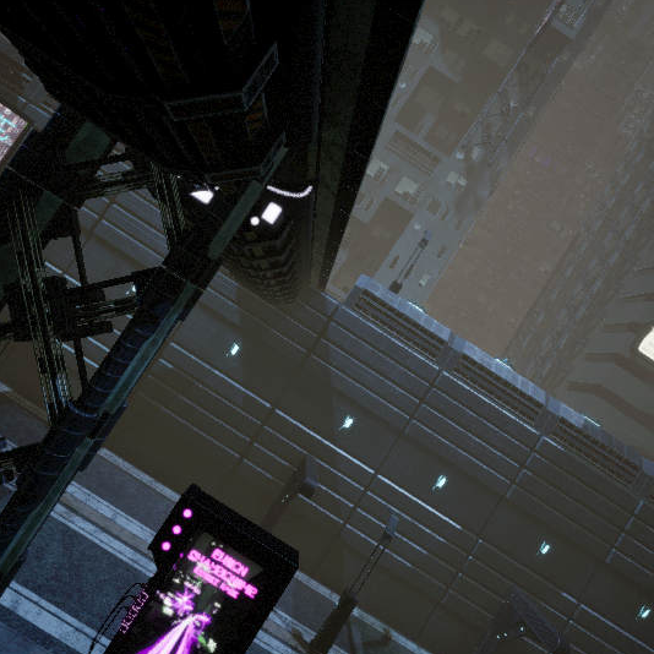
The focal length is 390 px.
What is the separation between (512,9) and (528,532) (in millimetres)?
42461

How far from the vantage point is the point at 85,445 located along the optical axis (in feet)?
20.4

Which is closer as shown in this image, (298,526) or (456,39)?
(298,526)

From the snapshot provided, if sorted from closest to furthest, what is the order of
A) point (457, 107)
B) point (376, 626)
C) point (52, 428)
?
point (52, 428) < point (376, 626) < point (457, 107)

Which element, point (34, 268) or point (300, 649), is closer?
point (34, 268)

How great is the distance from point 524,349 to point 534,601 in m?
31.7

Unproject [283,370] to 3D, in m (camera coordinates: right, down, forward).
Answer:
(-2.16, 2.17, 19.19)

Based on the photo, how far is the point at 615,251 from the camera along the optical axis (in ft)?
121

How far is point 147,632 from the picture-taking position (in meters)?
6.28

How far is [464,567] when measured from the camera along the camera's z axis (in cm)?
1898

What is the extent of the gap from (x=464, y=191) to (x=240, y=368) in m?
26.6

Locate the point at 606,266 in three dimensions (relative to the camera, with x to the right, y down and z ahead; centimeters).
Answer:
(2570, -551, 3668)

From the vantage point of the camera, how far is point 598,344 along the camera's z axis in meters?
35.0

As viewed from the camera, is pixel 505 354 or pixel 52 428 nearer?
pixel 52 428

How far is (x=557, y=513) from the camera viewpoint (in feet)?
63.6

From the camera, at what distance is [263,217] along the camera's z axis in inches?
283

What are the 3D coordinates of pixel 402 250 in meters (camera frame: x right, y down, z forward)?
(6.47, -6.57, 34.26)

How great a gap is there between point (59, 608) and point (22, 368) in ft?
41.5

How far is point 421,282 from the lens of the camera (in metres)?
34.2

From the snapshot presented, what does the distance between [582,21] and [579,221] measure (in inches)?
1379

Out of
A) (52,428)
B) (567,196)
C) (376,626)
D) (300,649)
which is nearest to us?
(52,428)

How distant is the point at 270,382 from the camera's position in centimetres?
1912

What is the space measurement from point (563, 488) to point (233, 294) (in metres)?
18.9
